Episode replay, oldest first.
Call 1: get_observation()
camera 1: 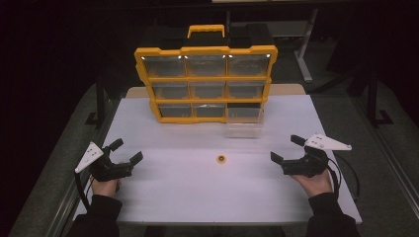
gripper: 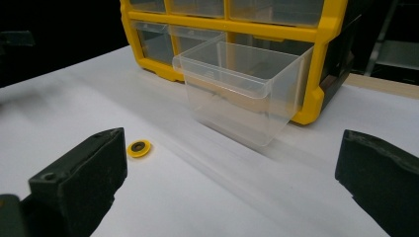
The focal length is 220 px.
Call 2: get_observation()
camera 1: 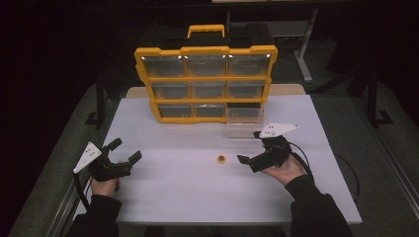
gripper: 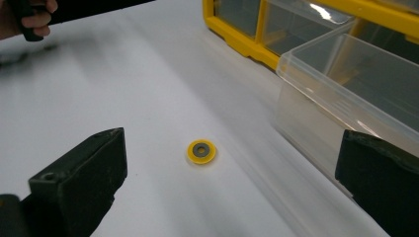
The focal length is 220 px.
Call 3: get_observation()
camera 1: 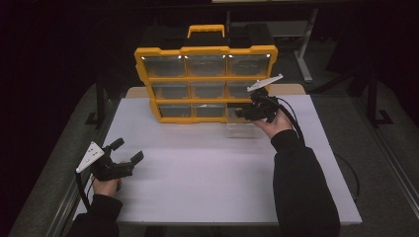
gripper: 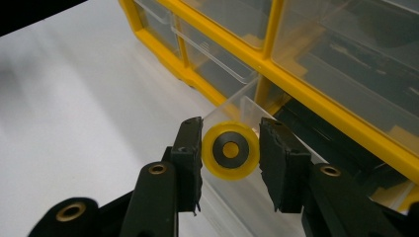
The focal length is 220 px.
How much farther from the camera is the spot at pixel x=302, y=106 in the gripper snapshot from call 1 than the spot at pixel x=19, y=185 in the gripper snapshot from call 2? 0.055 meters
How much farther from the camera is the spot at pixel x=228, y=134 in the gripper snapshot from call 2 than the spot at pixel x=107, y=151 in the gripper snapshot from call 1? 0.168 meters
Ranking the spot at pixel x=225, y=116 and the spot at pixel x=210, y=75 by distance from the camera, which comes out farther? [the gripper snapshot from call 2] the spot at pixel x=210, y=75
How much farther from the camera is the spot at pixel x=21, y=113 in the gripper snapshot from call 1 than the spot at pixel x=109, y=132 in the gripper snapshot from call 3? 0.106 meters
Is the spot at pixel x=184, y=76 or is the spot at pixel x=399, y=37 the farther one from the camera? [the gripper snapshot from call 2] the spot at pixel x=184, y=76
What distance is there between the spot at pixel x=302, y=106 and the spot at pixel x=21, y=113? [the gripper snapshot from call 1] 0.468 meters
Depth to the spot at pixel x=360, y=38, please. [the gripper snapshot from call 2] 0.204 meters
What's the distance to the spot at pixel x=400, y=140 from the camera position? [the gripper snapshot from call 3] 0.118 meters
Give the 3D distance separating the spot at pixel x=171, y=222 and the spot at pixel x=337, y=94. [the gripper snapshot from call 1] 0.301 meters
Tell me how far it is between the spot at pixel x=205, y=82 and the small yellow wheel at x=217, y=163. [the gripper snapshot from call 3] 0.202 meters
